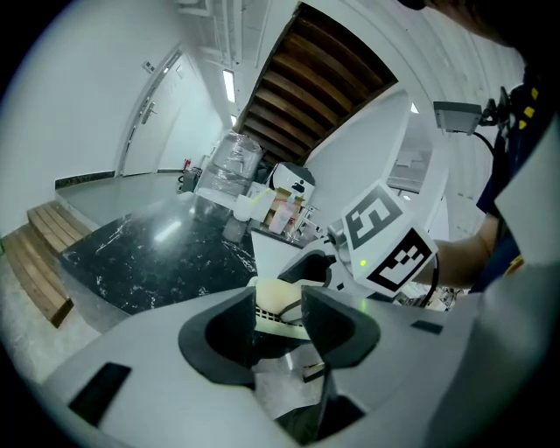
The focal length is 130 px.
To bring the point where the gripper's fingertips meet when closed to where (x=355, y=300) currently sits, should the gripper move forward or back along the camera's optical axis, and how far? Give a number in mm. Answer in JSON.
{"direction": "back", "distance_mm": 44}

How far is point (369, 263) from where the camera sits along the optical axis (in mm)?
83

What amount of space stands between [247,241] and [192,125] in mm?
3625

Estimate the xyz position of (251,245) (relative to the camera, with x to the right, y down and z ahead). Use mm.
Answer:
(-72, 62, 343)

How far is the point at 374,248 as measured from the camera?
3.40 inches

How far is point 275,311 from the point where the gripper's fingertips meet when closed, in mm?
79

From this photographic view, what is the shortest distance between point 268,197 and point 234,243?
925 mm

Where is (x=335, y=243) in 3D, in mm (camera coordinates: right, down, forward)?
(66, 25, 147)

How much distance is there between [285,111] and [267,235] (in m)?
1.889

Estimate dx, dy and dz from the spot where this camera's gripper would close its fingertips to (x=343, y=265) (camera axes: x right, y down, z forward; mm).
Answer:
(63, -6, 23)

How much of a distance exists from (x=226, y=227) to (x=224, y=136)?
1356mm

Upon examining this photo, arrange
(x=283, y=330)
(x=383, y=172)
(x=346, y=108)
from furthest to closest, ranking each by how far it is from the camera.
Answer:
(x=346, y=108) → (x=383, y=172) → (x=283, y=330)

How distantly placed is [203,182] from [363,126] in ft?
6.673

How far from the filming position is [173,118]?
5.456ft

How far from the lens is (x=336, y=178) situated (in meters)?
1.460

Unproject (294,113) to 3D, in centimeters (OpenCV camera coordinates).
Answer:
(21.9, -153.4, 154.4)

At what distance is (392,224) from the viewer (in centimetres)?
7.8

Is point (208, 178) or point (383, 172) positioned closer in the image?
point (383, 172)

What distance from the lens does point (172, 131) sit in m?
1.869

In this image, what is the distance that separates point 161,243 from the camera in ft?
0.568

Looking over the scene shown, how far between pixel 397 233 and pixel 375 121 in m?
1.869

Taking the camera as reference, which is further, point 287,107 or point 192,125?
point 192,125

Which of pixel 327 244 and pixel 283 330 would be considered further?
pixel 327 244

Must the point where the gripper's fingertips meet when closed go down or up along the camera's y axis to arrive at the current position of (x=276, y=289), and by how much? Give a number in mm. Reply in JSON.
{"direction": "down", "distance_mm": 44}

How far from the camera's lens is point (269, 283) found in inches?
7.31

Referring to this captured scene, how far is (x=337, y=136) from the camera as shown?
176.9 cm

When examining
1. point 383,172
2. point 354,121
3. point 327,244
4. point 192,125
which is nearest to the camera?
point 327,244
